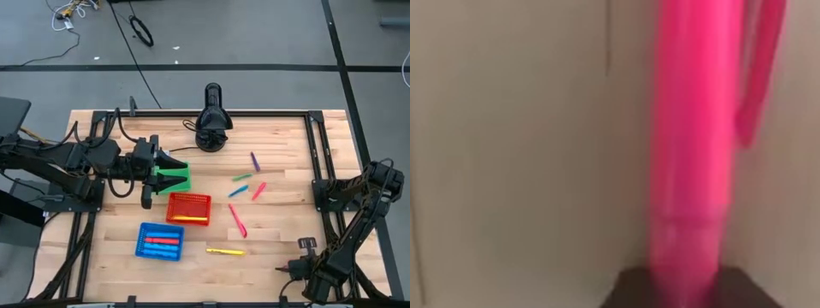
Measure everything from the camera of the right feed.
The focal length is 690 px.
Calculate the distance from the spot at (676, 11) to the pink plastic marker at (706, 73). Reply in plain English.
distance from the spot at (676, 11) to the pink plastic marker at (706, 73) is roughly 0.9 centimeters
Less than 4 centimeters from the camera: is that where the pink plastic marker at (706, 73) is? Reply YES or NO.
NO.
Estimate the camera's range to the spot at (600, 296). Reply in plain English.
The depth of the spot at (600, 296) is 11.1 centimeters.
